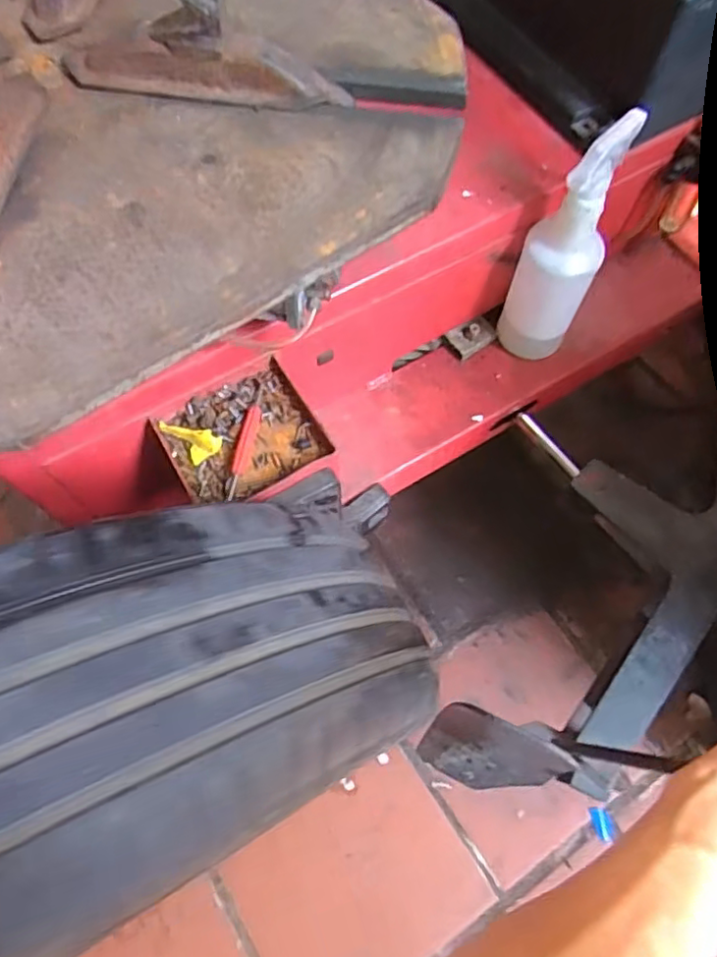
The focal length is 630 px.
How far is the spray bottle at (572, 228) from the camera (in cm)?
71.1
